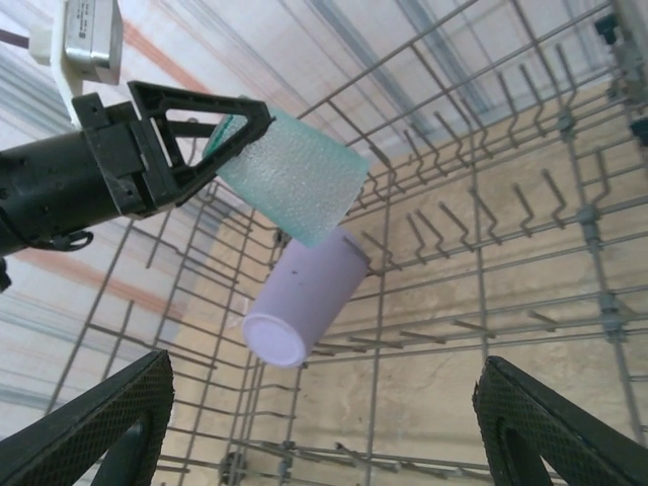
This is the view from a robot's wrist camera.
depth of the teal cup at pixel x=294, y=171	25.9cm
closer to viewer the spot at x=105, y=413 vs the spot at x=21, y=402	the spot at x=105, y=413
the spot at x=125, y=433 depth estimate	8.5cm
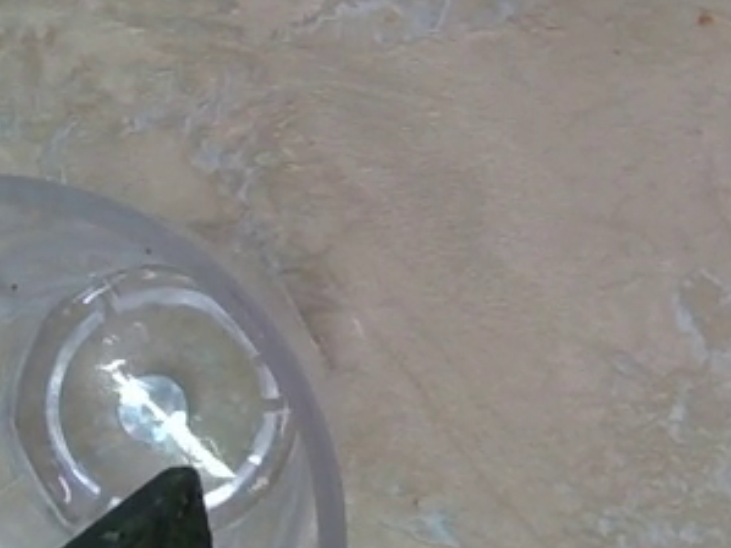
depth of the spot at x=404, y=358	20.1cm
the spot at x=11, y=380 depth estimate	20.5cm
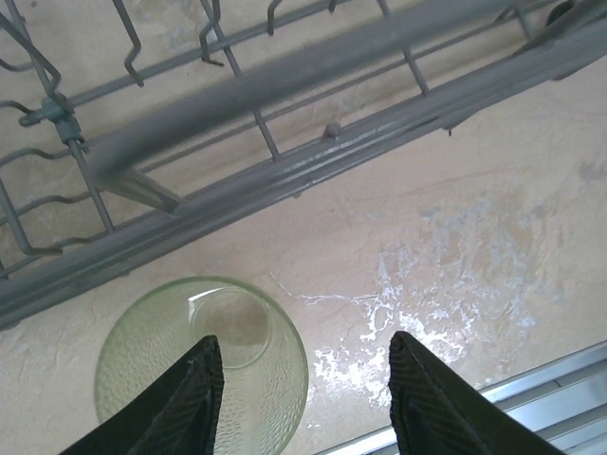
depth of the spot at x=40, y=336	23.9cm
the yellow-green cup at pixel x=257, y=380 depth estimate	22.4cm
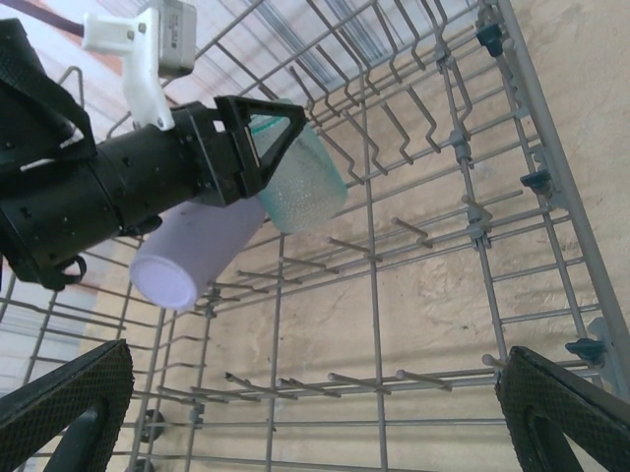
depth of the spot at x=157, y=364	53.4cm
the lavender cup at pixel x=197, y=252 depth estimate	31.1cm
